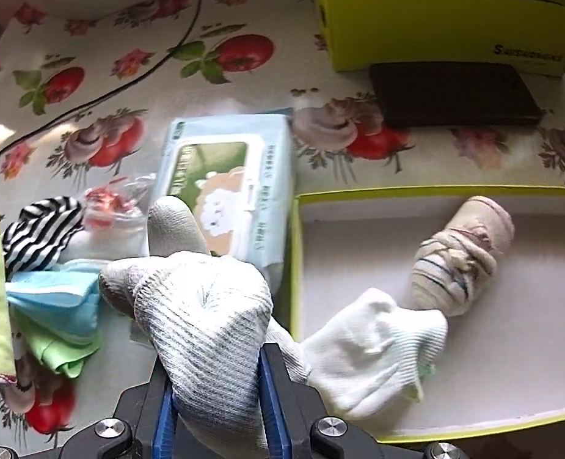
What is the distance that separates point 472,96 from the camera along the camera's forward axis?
11.75 inches

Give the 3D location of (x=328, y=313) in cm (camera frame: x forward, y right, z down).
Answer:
(24.4, 3.1, 5.5)

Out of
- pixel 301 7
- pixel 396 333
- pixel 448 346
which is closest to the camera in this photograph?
pixel 396 333

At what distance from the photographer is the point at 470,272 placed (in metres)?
0.20

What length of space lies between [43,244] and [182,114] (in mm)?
179

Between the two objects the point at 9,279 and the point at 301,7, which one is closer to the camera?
the point at 9,279

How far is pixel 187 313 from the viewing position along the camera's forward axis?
0.343ft

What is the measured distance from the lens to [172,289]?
0.11 m

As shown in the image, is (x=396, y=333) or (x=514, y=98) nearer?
(x=396, y=333)

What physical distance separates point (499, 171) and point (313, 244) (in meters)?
0.17

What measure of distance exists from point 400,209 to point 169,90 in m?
0.26

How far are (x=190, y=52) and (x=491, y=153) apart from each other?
1.073 feet

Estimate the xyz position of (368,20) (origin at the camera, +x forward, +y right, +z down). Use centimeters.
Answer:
(28.5, 8.1, -18.0)

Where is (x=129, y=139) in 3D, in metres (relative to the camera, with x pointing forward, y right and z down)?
(0.341, -0.147, -0.092)

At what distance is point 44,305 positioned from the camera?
0.23 metres

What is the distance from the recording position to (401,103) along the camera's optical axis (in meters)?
0.30

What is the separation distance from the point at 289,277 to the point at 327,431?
0.15m

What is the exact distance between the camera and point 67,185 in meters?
0.33

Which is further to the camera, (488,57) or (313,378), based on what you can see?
(488,57)

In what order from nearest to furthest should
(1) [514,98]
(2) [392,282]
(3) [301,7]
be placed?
(2) [392,282]
(1) [514,98]
(3) [301,7]

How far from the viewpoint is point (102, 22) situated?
45.9 cm

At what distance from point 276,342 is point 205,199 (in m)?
0.12

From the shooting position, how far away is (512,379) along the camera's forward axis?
204 mm
